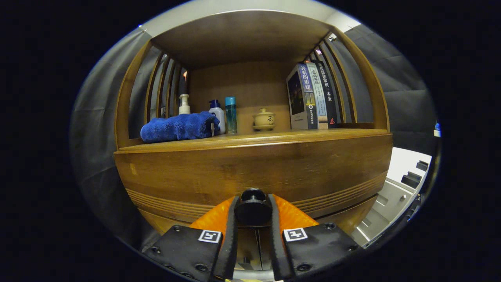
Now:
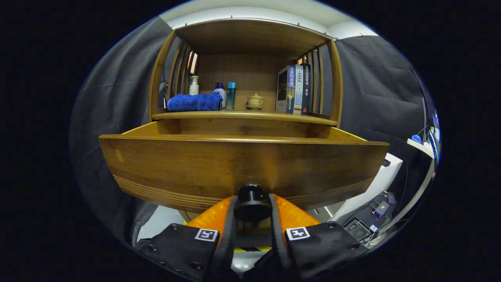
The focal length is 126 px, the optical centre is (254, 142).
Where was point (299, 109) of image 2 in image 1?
[324, 121]
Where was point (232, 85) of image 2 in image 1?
[231, 101]
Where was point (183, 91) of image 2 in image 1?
[171, 114]
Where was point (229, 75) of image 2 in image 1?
[227, 89]
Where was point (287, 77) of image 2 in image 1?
[300, 80]
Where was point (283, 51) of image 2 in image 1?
[285, 52]
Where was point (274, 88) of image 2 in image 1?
[285, 100]
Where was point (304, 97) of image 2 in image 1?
[328, 104]
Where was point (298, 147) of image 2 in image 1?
moved
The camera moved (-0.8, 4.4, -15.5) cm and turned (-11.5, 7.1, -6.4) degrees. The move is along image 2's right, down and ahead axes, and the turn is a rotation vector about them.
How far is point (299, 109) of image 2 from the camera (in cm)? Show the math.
In image 1: (324, 121)
Lens distortion: too large to triangulate
Depth by eye ≈ 47.9 cm
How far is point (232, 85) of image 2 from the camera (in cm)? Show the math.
In image 1: (231, 101)
Lens distortion: too large to triangulate
Depth by eye ≈ 52.8 cm
